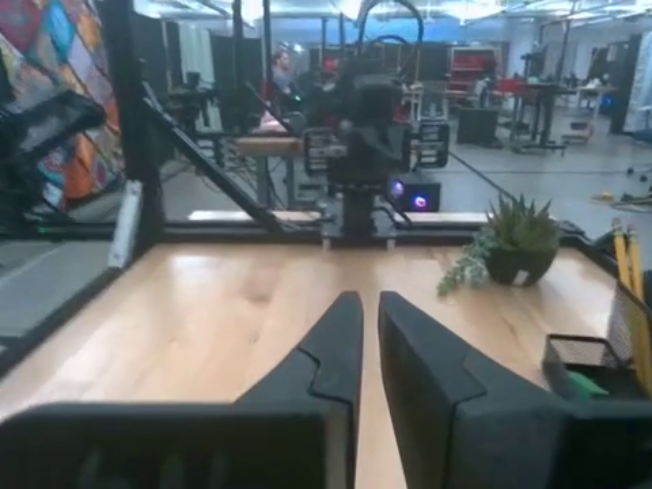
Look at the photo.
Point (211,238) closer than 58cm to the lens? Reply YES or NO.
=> NO.
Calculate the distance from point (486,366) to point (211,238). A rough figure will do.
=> About 73cm.
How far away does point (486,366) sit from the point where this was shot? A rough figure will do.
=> About 7cm.
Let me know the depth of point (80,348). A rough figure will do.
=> About 46cm.
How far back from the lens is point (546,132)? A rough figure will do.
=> About 458cm.
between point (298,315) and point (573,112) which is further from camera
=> Point (573,112).
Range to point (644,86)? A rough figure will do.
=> About 429cm.
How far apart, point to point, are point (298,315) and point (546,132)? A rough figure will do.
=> About 484cm.
